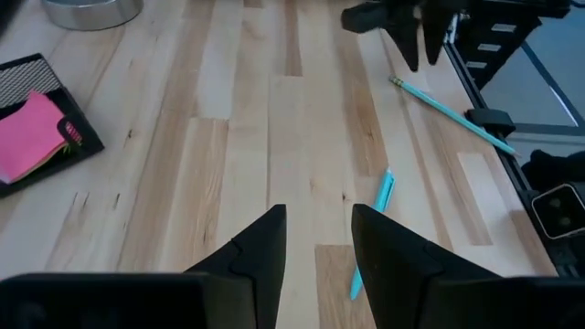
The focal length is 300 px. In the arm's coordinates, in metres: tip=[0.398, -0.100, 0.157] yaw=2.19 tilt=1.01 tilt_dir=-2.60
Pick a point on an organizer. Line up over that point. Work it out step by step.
Organizer: pixel (27, 74)
Spot straight below the gripper: (283, 312)
Gap right in the picture ≈ -0.266 m
Gap up in the picture ≈ 0.199 m
Picture right, in the arm's axes = (cos(yaw), sin(yaw)) = (cos(2.19), sin(2.19)) = (-0.580, 0.814)
Picture up, in the arm's axes = (-sin(yaw), cos(yaw)) = (-0.814, -0.580)
Move = gap right × picture right + gap up × picture up = -0.266 × (-0.580, 0.814) + 0.199 × (-0.814, -0.580) = (-0.008, -0.332) m
Target = tip + move = (0.398, -0.100) + (-0.008, -0.332) = (0.390, -0.432) m
Distance to move = √((-0.008)² + (-0.332)²) = 0.332 m
Lined up before the move (within 0.02 m)? 0.332 ≥ 0.02, so no
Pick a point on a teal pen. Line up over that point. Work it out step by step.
Teal pen: pixel (387, 187)
Spot straight below the gripper: (283, 312)
Gap right in the picture ≈ 0.103 m
Gap up in the picture ≈ 0.118 m
Picture right, in the arm's axes = (cos(yaw), sin(yaw)) = (cos(2.19), sin(2.19)) = (-0.580, 0.814)
Picture up, in the arm's axes = (-sin(yaw), cos(yaw)) = (-0.814, -0.580)
Move = gap right × picture right + gap up × picture up = 0.103 × (-0.580, 0.814) + 0.118 × (-0.814, -0.580) = (-0.156, 0.015) m
Target = tip + move = (0.398, -0.100) + (-0.156, 0.015) = (0.242, -0.085) m
Distance to move = √((-0.156)² + 0.015²) = 0.157 m
Lined up before the move (within 0.02 m)? 0.157 ≥ 0.02, so no
